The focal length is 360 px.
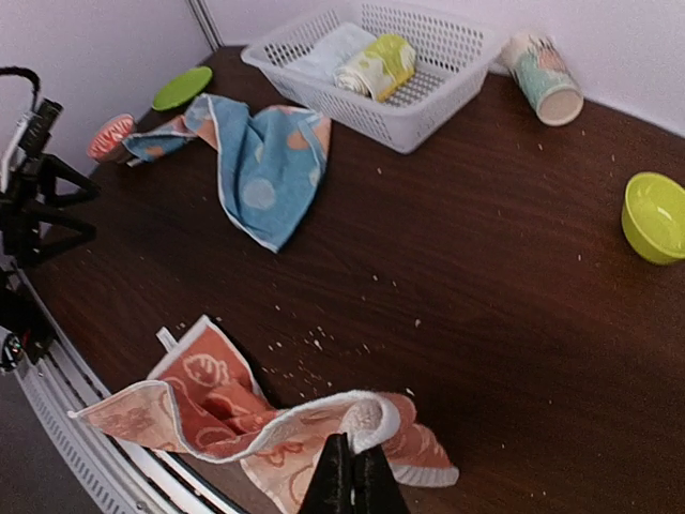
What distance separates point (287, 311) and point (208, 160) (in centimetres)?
31.0

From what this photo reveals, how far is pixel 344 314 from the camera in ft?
1.202

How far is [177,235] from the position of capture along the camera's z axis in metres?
0.469

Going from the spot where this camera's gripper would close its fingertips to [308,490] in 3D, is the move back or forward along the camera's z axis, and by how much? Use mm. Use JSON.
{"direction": "back", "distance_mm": 27}

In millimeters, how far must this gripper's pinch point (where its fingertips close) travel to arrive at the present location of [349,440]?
9

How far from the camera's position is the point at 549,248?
357 millimetres

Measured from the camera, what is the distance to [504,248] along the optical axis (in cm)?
36.8

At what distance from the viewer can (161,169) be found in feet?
1.830

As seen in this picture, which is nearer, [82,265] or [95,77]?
[82,265]

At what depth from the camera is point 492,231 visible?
0.380 m

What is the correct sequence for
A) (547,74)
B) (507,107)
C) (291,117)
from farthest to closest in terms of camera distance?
(291,117) > (507,107) > (547,74)

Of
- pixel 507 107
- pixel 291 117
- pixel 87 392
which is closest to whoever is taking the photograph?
pixel 87 392

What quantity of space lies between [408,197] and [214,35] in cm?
76.2

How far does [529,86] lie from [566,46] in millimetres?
137

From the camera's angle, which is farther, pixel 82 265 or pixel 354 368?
pixel 82 265

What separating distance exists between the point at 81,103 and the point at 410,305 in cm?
77.0

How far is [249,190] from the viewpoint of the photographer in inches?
18.02

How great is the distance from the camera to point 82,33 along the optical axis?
51.5cm

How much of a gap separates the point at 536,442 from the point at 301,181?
0.403 m

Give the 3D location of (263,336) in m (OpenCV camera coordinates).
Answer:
(-0.089, 0.086, 0.370)

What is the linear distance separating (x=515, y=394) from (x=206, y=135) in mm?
566

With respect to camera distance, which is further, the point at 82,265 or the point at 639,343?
the point at 82,265

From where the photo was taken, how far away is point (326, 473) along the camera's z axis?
7.1cm

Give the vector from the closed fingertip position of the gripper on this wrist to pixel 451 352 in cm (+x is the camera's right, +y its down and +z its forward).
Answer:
(9.6, 3.8, 23.3)

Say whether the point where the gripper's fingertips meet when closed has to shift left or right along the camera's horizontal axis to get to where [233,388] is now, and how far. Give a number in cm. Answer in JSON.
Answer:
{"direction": "left", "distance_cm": 10.8}

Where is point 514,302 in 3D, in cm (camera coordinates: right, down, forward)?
(16.7, 4.8, 33.6)

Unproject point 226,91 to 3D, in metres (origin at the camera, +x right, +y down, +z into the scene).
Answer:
(-0.242, -0.325, 0.647)
